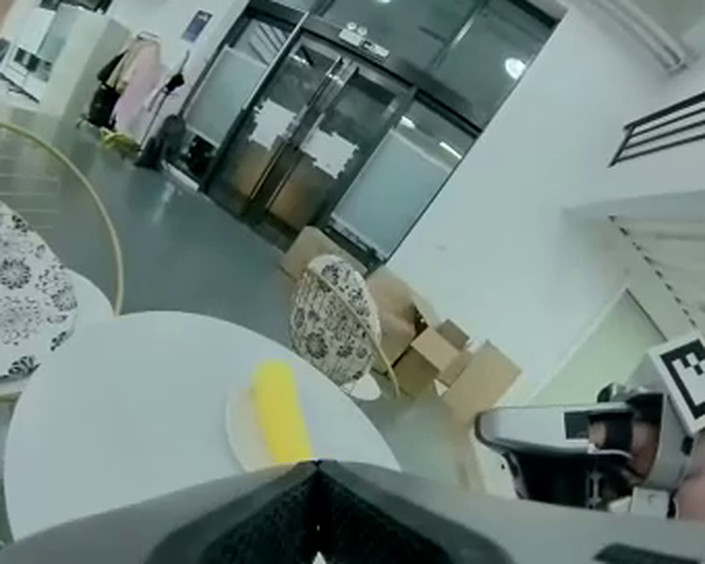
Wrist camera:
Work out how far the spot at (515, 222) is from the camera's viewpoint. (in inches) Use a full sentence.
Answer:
The spot at (515, 222) lies at roughly 129.9 in from the camera.
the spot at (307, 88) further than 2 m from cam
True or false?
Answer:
true
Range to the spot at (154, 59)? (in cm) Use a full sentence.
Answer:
From the viewpoint of this photo, the spot at (154, 59) is 299.1 cm away.
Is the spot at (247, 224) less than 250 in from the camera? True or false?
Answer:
true
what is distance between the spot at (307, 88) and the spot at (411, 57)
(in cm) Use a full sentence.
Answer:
In the real scene, the spot at (307, 88) and the spot at (411, 57) are separated by 133.6 cm, point to point.
